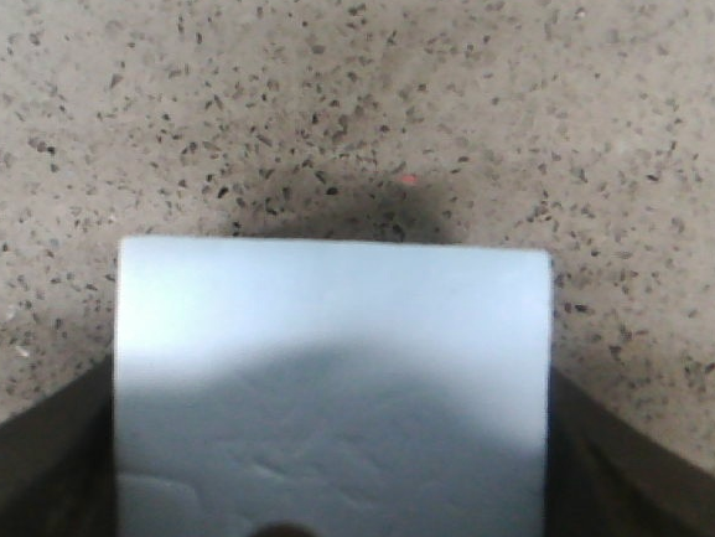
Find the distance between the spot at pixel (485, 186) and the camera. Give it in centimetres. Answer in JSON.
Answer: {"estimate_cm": 14.3}
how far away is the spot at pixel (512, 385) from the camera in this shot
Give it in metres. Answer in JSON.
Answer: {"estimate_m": 0.085}
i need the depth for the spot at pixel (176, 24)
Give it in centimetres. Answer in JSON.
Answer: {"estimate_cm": 13.7}
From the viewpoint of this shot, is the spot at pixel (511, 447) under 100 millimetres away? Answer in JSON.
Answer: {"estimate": true}
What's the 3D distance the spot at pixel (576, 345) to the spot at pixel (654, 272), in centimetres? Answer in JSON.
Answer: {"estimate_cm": 2.5}
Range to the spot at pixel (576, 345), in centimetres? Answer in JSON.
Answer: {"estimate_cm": 14.5}
